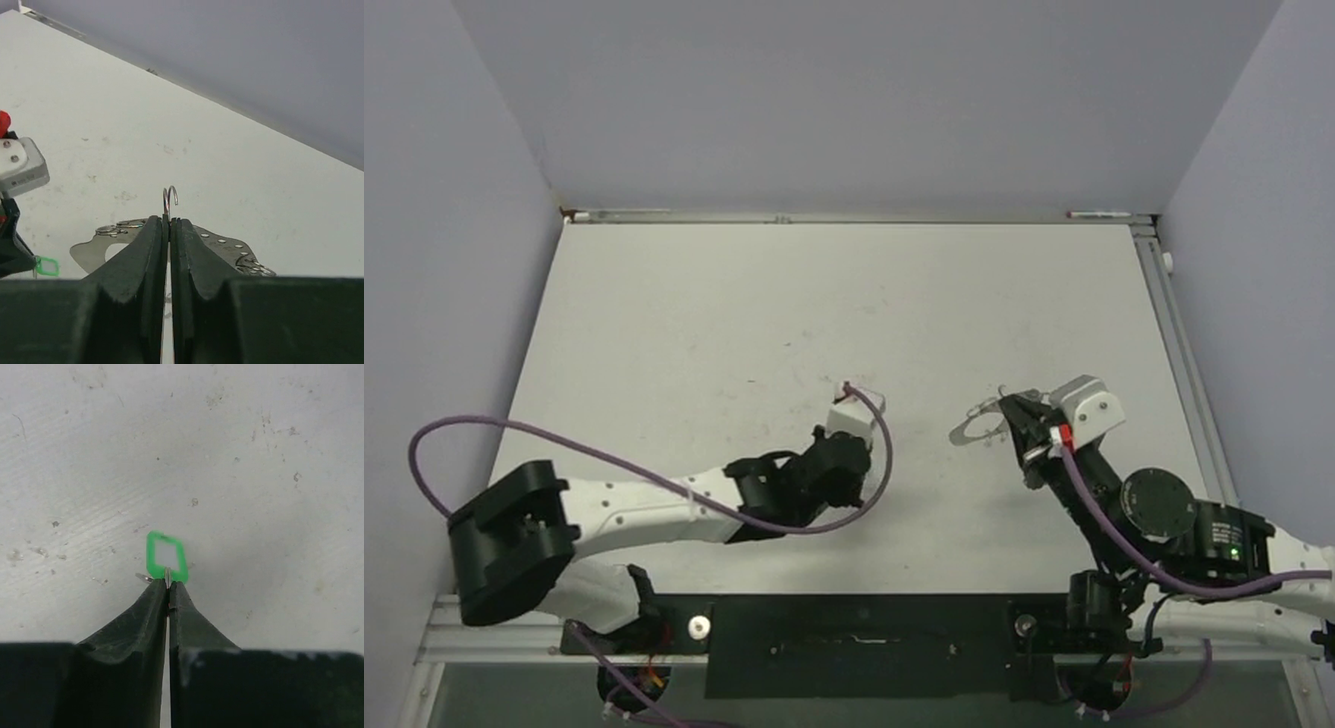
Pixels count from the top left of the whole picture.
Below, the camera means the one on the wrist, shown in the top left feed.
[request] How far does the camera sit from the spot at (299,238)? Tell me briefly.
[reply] 57.1 cm.
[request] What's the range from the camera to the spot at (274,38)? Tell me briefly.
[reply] Around 66.5 cm.
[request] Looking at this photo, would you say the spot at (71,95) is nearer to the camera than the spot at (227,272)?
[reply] No.
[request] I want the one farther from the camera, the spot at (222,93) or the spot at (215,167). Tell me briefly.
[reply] That would be the spot at (222,93).
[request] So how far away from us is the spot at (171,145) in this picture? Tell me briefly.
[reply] The camera is 65.5 cm from the spot at (171,145).
